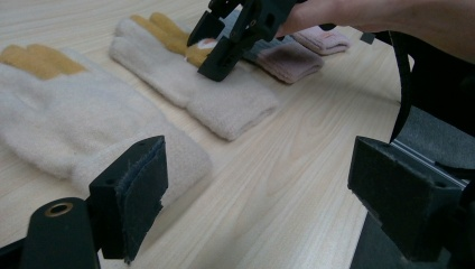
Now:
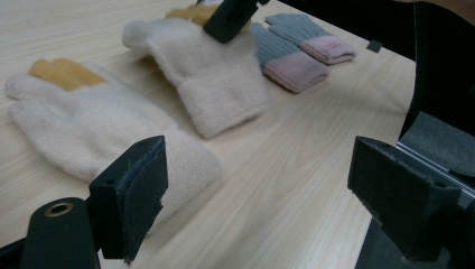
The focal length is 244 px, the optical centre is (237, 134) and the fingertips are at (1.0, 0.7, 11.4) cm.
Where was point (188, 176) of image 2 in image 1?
[176, 172]
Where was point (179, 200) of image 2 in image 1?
[166, 197]
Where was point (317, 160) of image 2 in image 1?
[311, 154]
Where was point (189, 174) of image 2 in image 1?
[177, 170]
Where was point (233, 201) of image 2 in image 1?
[224, 197]
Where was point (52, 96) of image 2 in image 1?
[24, 86]
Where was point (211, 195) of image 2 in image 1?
[200, 192]
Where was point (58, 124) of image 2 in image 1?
[31, 117]
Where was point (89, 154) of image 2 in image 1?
[65, 149]
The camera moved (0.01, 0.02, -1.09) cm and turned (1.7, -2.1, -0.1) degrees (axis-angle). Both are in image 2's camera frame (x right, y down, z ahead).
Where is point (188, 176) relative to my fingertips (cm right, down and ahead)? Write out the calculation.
Match in image 1: (176, 172)
Lens distortion: small
Corrected for the turn = (176, 172) rotated by (-1.7, 2.1, 0.1) degrees = (185, 179)
Shift in x = 185 − 188 = -3 px, too small to triangulate
Depth ≈ 16.9 cm
Right of the camera = (x − centre x) × depth / focal length = (188 − 237) × 16.9 / 244 = -3.4 cm
Down from the camera = (y − centre y) × depth / focal length = (176 − 134) × 16.9 / 244 = 2.9 cm
Offset = (right, down, depth) − fingertips = (-3.4, 2.9, 16.9) − (1.0, 0.7, 11.4) = (-4.4, 2.2, 5.5) cm
Between the fingers? no
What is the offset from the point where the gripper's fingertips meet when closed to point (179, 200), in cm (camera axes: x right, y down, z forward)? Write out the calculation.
Match in image 1: (166, 197)
Lens distortion: small
Corrected for the turn = (166, 197) rotated by (-1.7, 2.1, 0.1) degrees = (175, 204)
Shift in x = 175 − 179 = -4 px, too small to triangulate
Depth ≈ 15.8 cm
Right of the camera = (x − centre x) × depth / focal length = (179 − 237) × 15.8 / 244 = -3.8 cm
Down from the camera = (y − centre y) × depth / focal length = (200 − 134) × 15.8 / 244 = 4.3 cm
Offset = (right, down, depth) − fingertips = (-3.8, 4.3, 15.8) − (1.0, 0.7, 11.4) = (-4.8, 3.6, 4.4) cm
Between the fingers? no
